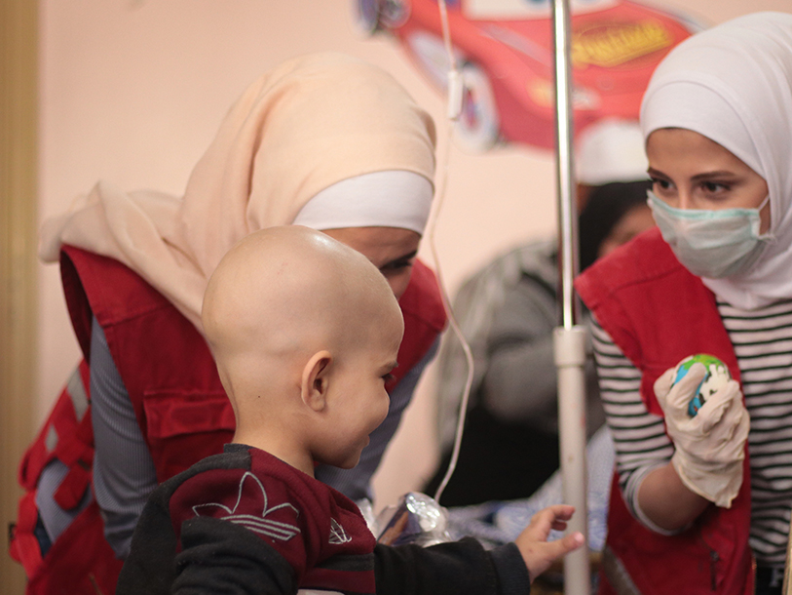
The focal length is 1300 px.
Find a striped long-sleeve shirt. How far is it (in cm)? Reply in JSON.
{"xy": [782, 409], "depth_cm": 141.0}
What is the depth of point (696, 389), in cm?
130.4
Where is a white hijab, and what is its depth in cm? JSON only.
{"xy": [785, 139], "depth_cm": 136.6}
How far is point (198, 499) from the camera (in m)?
1.04
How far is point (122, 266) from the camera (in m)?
1.43
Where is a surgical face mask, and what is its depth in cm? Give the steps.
Pixel: (711, 238)
Edges: (658, 224), (763, 250)
Size in pixels = sqrt((763 - 658)**2 + (250 - 224)**2) = 108 px
Actual size ~ 11.3 cm
Depth = focal length * actual size / size in pixels = 1300 * 11.3 / 108 = 136.0 cm
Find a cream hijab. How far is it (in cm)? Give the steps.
Pixel: (255, 172)
Edges: (46, 260), (403, 92)
Size in pixels = sqrt((403 - 46)**2 + (260 - 92)**2) = 395 px
Actual size ~ 42.6 cm
Depth = focal length * actual size / size in pixels = 1300 * 42.6 / 395 = 140.2 cm
